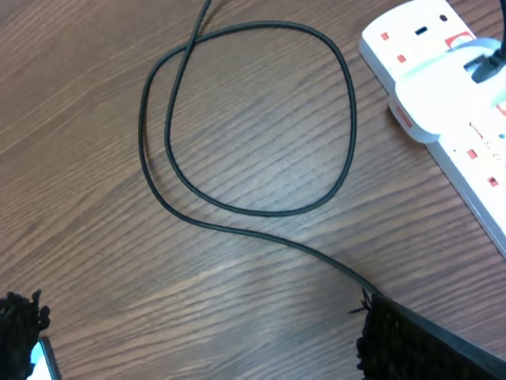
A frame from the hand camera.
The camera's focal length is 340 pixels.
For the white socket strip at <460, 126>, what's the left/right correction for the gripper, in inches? Right: 6.4 in
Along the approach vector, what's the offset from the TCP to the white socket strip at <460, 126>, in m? 0.142 m
